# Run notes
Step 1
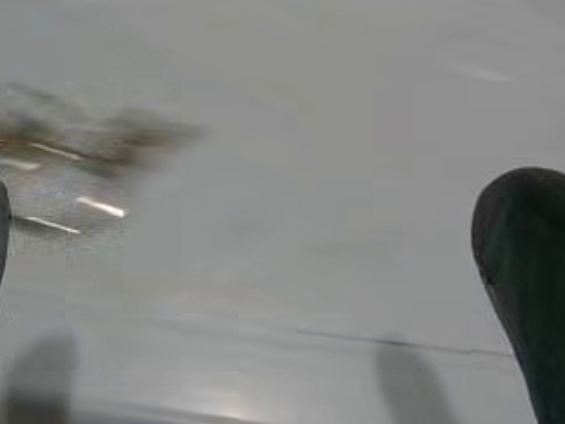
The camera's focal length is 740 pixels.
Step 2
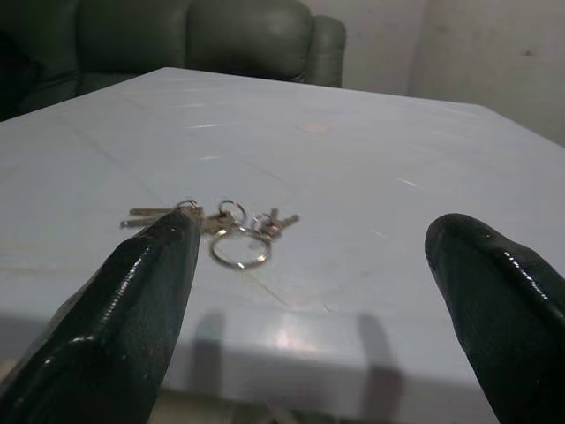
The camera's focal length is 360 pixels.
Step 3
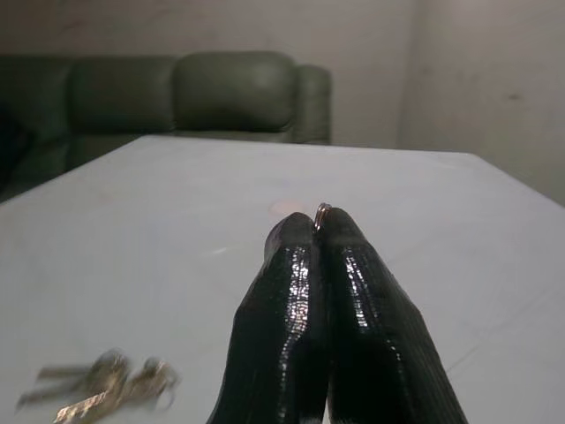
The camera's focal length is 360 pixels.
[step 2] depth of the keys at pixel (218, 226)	25.9 centimetres.
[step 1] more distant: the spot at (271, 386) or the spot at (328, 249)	The spot at (328, 249).
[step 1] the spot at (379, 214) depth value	23.7 centimetres.
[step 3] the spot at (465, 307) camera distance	29.2 centimetres.
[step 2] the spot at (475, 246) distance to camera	8.0 centimetres.
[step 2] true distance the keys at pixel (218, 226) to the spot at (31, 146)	24.6 centimetres.
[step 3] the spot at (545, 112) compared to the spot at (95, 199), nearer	The spot at (95, 199).
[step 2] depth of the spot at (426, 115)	69.1 centimetres.
